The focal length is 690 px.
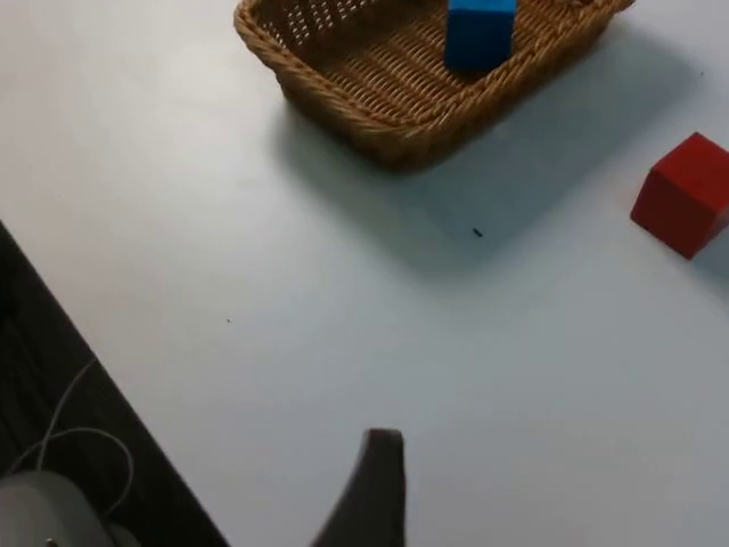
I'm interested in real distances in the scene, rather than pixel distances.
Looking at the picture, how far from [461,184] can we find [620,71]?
0.182 m

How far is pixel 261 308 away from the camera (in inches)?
17.73

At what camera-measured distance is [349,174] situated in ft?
1.683

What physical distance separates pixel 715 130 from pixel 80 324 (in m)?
0.478

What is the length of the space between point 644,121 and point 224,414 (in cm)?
38.2

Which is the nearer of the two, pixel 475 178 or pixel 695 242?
pixel 695 242

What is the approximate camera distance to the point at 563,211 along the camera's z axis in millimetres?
490

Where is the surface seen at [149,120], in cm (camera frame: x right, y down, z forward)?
(-16.7, -13.6, 54.8)

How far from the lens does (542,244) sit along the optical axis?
0.474 meters

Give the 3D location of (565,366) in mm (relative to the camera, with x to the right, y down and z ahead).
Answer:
(123, 44, 423)

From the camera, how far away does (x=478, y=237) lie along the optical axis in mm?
479

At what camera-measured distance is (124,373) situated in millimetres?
427

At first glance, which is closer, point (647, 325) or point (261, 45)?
point (647, 325)

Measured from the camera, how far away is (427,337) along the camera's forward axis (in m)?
0.436

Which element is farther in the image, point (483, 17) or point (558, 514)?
point (483, 17)

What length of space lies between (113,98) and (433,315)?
32.1cm

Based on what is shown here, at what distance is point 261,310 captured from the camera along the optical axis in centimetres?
44.9

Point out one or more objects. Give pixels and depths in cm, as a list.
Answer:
- basket [376,120]: 44.6 cm
- red cube [684,194]: 43.4 cm
